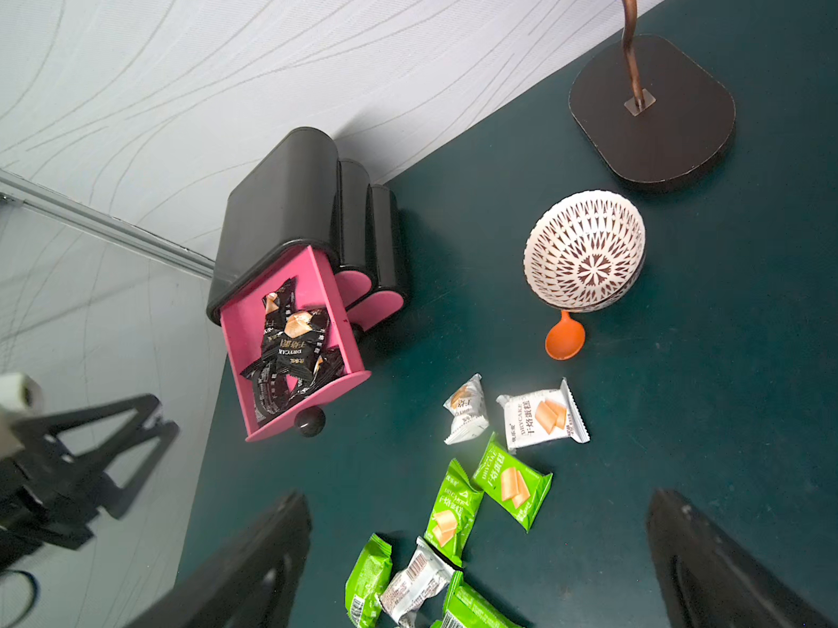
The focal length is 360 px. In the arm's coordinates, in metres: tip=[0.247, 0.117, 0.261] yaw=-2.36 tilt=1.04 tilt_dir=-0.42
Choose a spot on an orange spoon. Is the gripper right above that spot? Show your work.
Orange spoon: at (564, 338)
Spot straight below the gripper: (639, 514)
Error right in the picture ≈ -0.042 m
Error up in the picture ≈ 0.150 m
Picture right, in the arm's axes = (cos(yaw), sin(yaw)) = (cos(-2.36), sin(-2.36)) = (-0.710, -0.704)
Picture up, in the arm's axes = (-sin(yaw), cos(yaw)) = (0.704, -0.710)
Move = error right × picture right + error up × picture up = -0.042 × (-0.710, -0.704) + 0.150 × (0.704, -0.710) = (0.135, -0.077) m
Target = tip + move = (0.247, 0.117) + (0.135, -0.077) = (0.382, 0.040) m
Length of the move = √(0.135² + (-0.077)²) = 0.155 m
Lined up (within 0.02 m)? 0.155 ≥ 0.02, so no
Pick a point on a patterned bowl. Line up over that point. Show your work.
Patterned bowl: at (586, 249)
Spot straight below the gripper: (639, 514)
Error right in the picture ≈ -0.004 m
Error up in the picture ≈ 0.229 m
Picture right, in the arm's axes = (cos(yaw), sin(yaw)) = (cos(-2.36), sin(-2.36)) = (-0.710, -0.704)
Picture up, in the arm's axes = (-sin(yaw), cos(yaw)) = (0.704, -0.710)
Move = error right × picture right + error up × picture up = -0.004 × (-0.710, -0.704) + 0.229 × (0.704, -0.710) = (0.164, -0.160) m
Target = tip + move = (0.247, 0.117) + (0.164, -0.160) = (0.411, -0.043) m
Length of the move = √(0.164² + (-0.160)²) = 0.229 m
Lined up to begin with (within 0.02 m)? 0.229 ≥ 0.02, so no
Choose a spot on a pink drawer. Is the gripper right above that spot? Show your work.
Pink drawer: at (330, 294)
Spot straight below the gripper: (639, 514)
Error right in the picture ≈ -0.263 m
Error up in the picture ≈ 0.202 m
Picture right, in the arm's axes = (cos(yaw), sin(yaw)) = (cos(-2.36), sin(-2.36)) = (-0.710, -0.704)
Picture up, in the arm's axes = (-sin(yaw), cos(yaw)) = (0.704, -0.710)
Move = error right × picture right + error up × picture up = -0.263 × (-0.710, -0.704) + 0.202 × (0.704, -0.710) = (0.329, 0.042) m
Target = tip + move = (0.247, 0.117) + (0.329, 0.042) = (0.576, 0.159) m
Length of the move = √(0.329² + 0.042²) = 0.332 m
Lined up (within 0.02 m)? 0.332 ≥ 0.02, so no
